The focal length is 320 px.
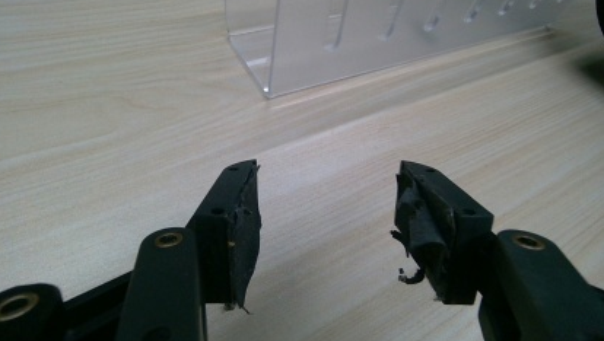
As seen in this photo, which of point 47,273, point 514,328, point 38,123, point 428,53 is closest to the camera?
point 514,328

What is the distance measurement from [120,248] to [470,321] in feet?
0.50

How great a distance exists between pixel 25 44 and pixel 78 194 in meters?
0.11

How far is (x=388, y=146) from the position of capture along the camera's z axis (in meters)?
0.18

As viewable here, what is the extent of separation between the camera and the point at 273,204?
15.2cm

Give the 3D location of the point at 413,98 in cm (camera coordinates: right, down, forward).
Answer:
(7.5, -4.9, 21.2)

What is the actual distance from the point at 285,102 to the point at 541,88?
20.7 centimetres

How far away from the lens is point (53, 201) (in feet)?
0.44

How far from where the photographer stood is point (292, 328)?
0.12 meters

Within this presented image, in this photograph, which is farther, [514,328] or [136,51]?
[136,51]

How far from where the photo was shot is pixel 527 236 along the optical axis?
67mm

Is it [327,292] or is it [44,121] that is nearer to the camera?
[327,292]

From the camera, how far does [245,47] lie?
0.21 m

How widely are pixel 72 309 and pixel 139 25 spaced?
0.20 meters

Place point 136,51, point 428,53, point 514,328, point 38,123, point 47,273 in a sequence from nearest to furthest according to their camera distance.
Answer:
point 514,328 < point 47,273 < point 38,123 < point 136,51 < point 428,53

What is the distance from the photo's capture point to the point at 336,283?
136 mm

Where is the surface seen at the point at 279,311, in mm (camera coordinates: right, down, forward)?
(-9, 56, 126)

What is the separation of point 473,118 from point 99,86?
0.23 metres

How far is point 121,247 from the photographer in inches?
5.11

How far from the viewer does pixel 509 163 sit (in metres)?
0.19

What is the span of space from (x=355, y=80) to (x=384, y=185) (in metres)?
0.08

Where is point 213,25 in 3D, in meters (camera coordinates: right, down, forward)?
(-0.062, -0.102, 0.221)

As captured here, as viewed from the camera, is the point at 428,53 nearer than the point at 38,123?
No
